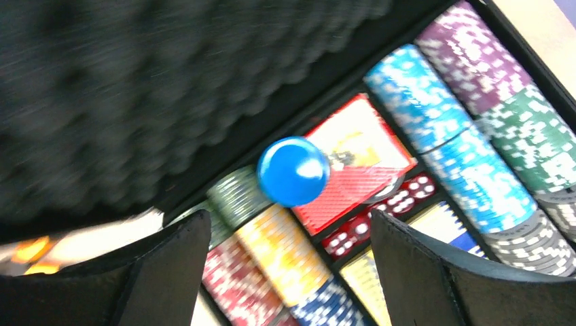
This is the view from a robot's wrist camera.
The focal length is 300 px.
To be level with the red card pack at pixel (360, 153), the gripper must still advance 7.3 cm.
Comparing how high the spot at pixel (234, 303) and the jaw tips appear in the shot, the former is lower.
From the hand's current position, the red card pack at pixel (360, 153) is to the right.
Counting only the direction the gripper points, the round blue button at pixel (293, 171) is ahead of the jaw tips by 6.1 cm.
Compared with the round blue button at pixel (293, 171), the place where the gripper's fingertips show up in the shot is lower.
